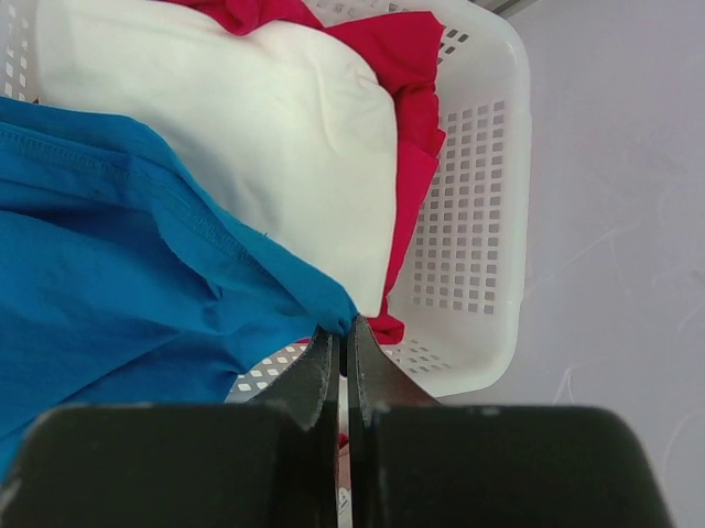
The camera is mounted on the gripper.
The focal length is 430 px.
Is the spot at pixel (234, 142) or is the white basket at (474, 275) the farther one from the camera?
white basket at (474, 275)

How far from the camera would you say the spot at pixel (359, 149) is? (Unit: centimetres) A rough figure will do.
29

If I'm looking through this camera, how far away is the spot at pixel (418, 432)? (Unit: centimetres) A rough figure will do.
3

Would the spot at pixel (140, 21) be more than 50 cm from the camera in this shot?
nope

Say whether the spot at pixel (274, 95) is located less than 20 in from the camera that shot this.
yep

